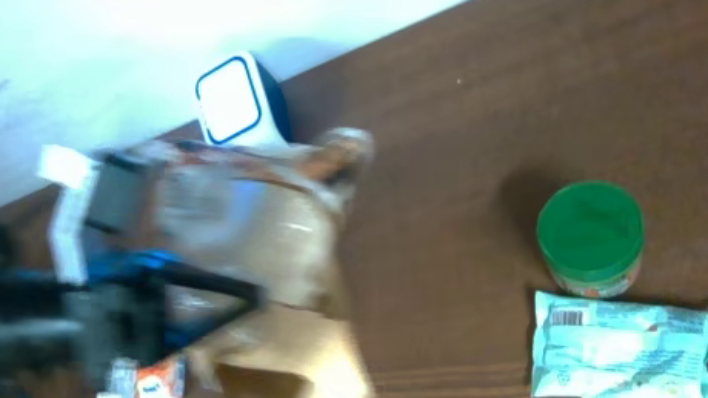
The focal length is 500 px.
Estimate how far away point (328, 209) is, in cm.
32.3
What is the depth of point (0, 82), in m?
0.61
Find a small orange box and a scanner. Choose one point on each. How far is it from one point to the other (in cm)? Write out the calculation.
Small orange box: at (157, 381), depth ≈ 54.7 cm
Scanner: at (234, 99), depth ≈ 55.7 cm
Difference across the image ≈ 32.5 cm
Depth difference = 55.7 − 54.7 = 1.0 cm
Straight-line distance = √(difference across the image² + depth difference²) = √(32.5² + 1.0²) = 32.5 cm
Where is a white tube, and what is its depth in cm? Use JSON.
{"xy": [126, 388], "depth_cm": 55.8}
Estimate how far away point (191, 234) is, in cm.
33.1
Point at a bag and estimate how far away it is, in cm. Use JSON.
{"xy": [280, 292], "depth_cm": 33.3}
